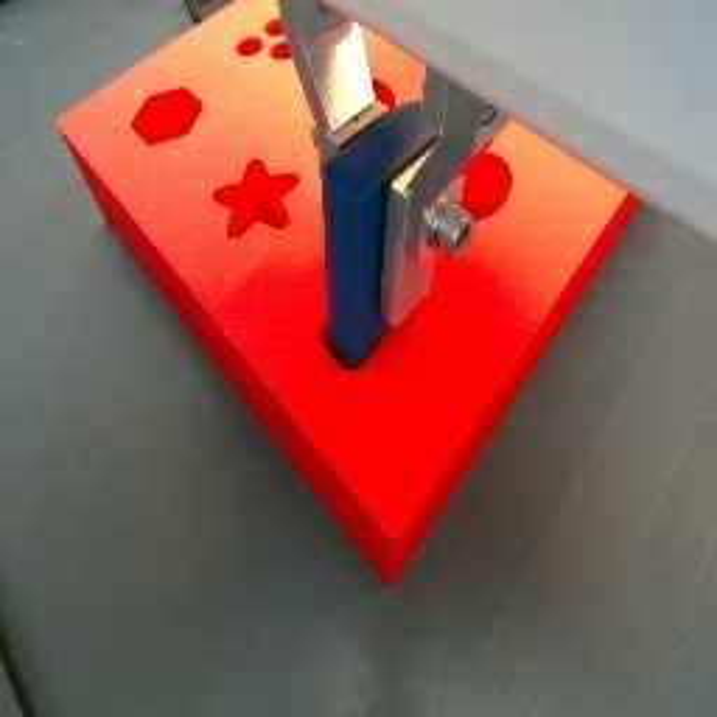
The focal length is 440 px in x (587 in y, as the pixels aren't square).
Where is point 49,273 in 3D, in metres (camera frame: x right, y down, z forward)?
(-0.170, -0.038, 0.245)

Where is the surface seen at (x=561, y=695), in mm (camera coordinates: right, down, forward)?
(74, 88, 152)

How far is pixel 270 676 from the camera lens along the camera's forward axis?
0.520 ft

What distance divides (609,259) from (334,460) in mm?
180

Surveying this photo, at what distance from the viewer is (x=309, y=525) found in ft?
0.592

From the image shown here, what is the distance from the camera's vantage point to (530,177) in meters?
0.187

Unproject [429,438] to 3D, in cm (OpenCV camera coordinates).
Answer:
(2.6, 1.9, 14.2)

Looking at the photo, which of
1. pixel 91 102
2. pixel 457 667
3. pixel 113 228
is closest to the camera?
pixel 457 667

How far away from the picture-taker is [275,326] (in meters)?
0.162

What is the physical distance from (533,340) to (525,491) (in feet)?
0.169

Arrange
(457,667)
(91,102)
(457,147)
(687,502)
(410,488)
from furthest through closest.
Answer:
(91,102) → (687,502) → (457,667) → (410,488) → (457,147)

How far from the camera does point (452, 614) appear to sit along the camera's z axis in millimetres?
164

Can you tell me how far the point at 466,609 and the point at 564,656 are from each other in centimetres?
3.6

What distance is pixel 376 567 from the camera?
0.167 metres

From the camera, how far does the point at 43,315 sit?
233 mm

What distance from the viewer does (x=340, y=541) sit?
17.7 cm

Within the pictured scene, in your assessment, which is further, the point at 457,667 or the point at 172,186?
the point at 172,186

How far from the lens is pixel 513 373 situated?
0.159m

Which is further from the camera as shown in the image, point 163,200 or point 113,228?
point 113,228

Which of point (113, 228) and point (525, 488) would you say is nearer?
point (525, 488)

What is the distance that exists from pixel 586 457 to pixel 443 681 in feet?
0.304

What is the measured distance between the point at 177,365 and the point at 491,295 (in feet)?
0.487
